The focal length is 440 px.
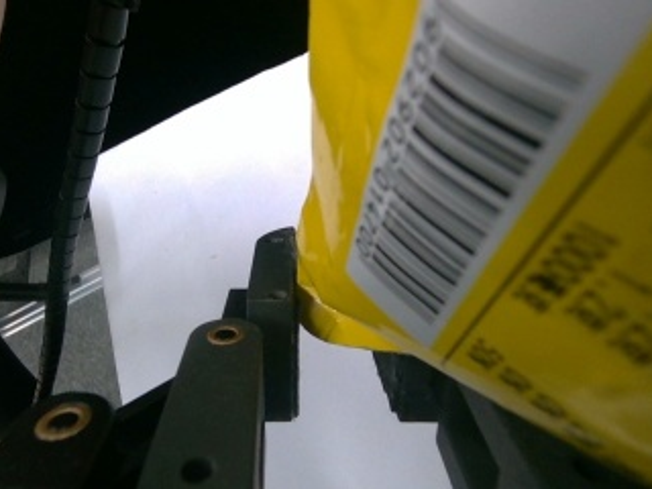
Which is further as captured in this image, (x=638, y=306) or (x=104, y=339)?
(x=104, y=339)

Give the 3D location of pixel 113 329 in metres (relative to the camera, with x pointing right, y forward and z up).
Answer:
(-0.133, 0.267, -0.053)

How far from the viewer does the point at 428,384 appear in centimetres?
8.9

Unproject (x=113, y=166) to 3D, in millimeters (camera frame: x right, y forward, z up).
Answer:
(-184, 370, 68)

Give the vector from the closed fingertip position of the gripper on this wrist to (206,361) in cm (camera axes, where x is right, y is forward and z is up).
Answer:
(-2.0, -4.4, -1.2)

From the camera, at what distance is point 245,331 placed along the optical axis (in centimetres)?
7.7

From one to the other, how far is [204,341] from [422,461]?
144 mm

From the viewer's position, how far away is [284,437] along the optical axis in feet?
0.665

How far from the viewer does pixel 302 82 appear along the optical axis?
37.3cm

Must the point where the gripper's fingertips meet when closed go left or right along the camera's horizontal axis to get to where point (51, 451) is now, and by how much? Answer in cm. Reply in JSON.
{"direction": "left", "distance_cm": 3.6}

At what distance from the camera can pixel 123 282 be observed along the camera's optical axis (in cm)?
28.8

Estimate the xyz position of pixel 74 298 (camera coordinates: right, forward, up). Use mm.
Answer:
(-731, 1236, -157)

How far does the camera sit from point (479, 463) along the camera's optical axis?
0.074 meters

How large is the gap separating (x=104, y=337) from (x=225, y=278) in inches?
40.42

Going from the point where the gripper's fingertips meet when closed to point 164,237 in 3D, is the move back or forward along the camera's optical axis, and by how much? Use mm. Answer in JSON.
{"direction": "forward", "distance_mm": 190}

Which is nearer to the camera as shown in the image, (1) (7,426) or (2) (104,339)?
(1) (7,426)

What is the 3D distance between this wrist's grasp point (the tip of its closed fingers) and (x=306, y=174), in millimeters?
198

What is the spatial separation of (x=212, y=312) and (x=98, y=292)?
3.736 feet

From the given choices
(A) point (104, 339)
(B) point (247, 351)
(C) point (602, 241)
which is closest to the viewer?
(C) point (602, 241)

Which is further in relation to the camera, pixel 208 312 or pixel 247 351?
pixel 208 312

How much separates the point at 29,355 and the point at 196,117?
1059 mm

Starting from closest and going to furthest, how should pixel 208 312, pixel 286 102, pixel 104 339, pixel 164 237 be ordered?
pixel 208 312, pixel 164 237, pixel 286 102, pixel 104 339

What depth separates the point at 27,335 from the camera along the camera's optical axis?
1.148 metres

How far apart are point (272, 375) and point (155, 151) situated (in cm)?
32.8

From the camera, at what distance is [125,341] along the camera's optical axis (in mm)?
259

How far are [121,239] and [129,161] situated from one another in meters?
0.089

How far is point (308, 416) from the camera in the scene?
20.6cm
